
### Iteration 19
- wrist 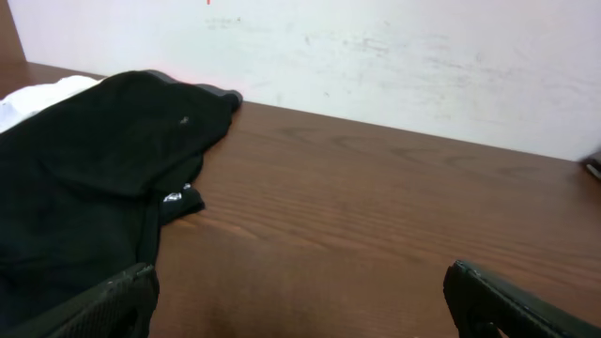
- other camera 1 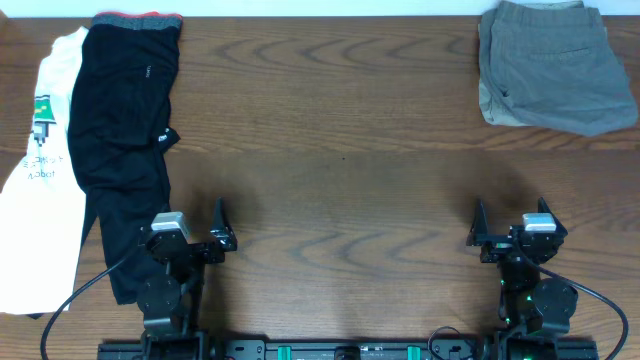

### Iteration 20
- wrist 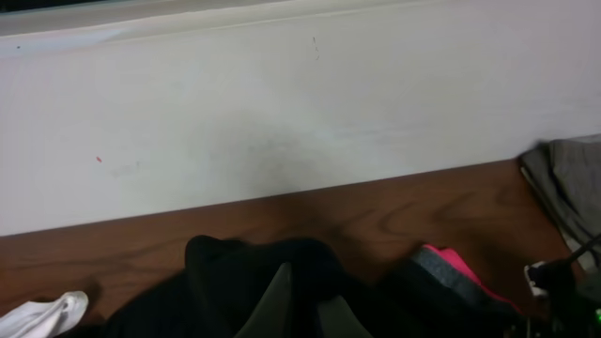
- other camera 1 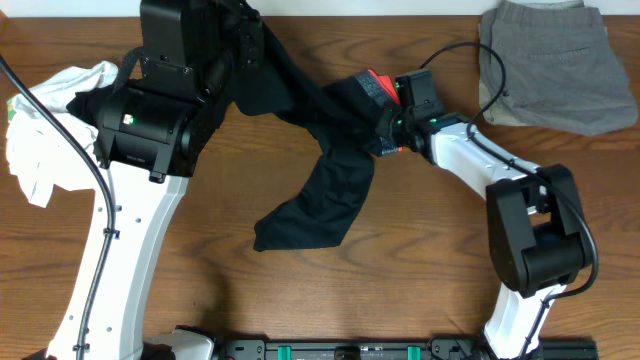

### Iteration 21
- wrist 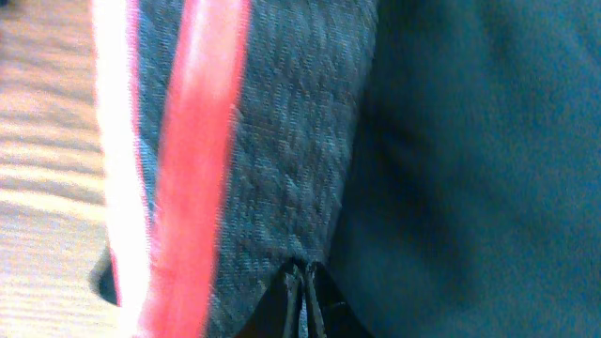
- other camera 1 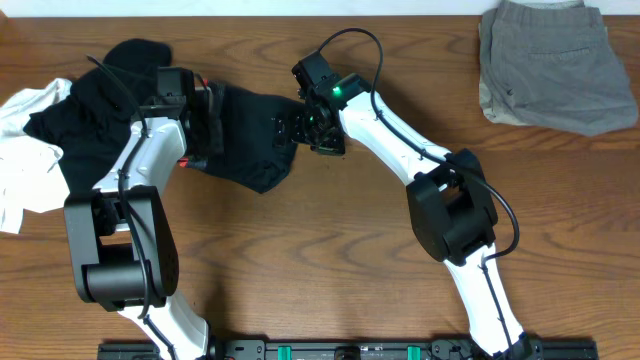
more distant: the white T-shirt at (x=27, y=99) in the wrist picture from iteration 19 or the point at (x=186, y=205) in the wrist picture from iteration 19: The white T-shirt at (x=27, y=99) in the wrist picture from iteration 19
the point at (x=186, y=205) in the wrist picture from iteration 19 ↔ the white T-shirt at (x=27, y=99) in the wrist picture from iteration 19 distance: 27.1 cm
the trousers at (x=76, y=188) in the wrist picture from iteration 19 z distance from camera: 29.7 cm
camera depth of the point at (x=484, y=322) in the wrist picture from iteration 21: 14.4 cm
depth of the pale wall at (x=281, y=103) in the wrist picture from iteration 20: 45.5 cm
